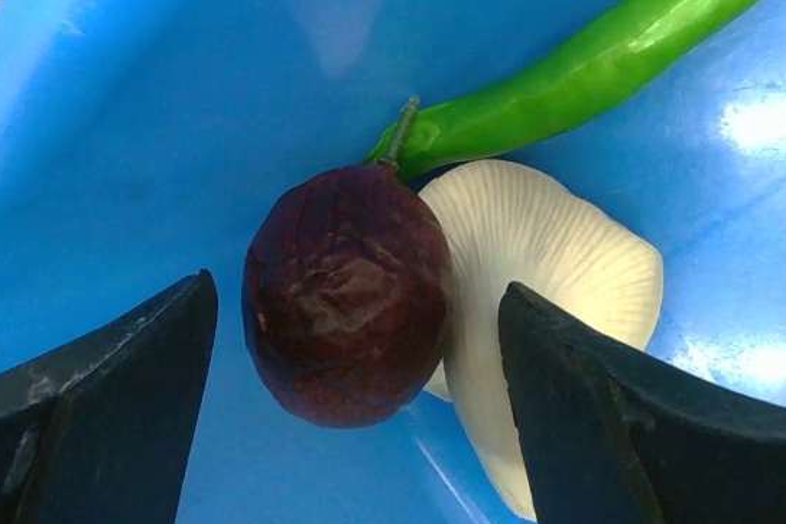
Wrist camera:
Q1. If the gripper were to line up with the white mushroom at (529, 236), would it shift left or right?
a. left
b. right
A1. b

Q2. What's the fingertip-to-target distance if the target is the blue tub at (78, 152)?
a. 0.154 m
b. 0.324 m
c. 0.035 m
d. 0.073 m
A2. d

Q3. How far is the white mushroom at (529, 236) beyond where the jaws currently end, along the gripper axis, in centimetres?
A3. 1.5 cm

